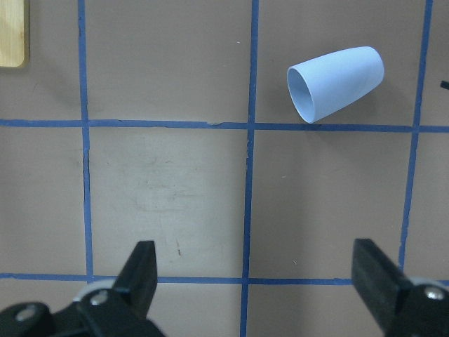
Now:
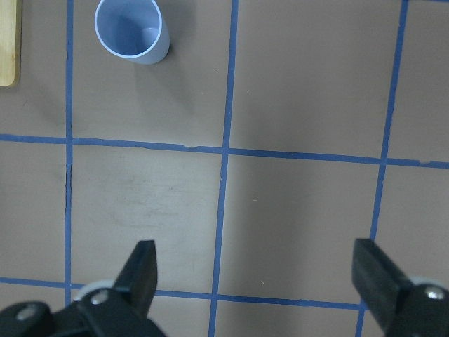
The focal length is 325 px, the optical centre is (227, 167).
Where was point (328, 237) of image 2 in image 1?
[362, 212]
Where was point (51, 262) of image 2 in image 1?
[71, 253]
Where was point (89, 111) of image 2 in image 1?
[105, 90]
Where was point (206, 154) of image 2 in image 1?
[231, 131]
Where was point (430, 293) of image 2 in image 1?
on the gripper
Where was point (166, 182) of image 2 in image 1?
[190, 163]
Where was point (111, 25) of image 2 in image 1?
out of view
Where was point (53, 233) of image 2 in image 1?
[72, 222]
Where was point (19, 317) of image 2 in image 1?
on the gripper
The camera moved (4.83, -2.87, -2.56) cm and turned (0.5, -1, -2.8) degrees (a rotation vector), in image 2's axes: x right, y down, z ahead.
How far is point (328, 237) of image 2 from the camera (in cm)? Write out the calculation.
In image 1: (362, 212)
Lens distortion: small
With the camera's turn undone = (362, 212) rotated by (-0.5, 1, 2.8) degrees = (366, 222)
Shift in x = 366 - 328 = 38 px
Pixels from centre = 366 - 227 = 139 px
Depth = (focal length * move right - pixels from centre * move ahead) / shift = (325 * 4.83 - 139 * (-2.56)) / 38 = (1569.75 - (-355.84)) / 38 = 1925.59 / 38 = 50.7 cm
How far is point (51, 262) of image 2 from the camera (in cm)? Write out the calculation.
In image 1: (71, 253)
Lens distortion: small
With the camera's turn undone = (71, 253) rotated by (-0.5, 1, 2.8) degrees = (74, 248)
Shift in x = 74 - 51 = 23 px
Pixels from centre = 74 - 227 = -153 px
Depth = (focal length * move right - pixels from centre * move ahead) / shift = (325 * 4.83 - (-153) * (-2.56)) / 23 = (1569.75 - 391.68) / 23 = 1178.07 / 23 = 51.2 cm
